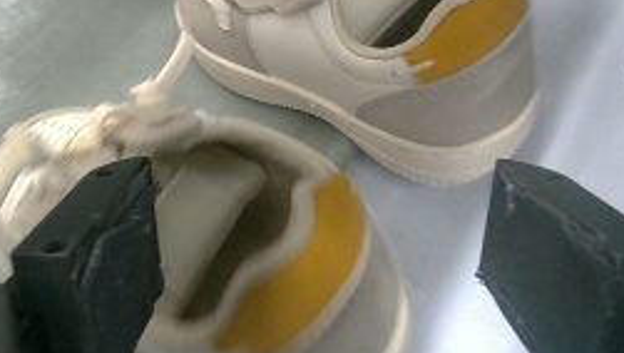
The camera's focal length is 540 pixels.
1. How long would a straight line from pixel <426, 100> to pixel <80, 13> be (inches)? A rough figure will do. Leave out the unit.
7
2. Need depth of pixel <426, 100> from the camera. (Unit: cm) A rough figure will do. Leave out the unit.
17
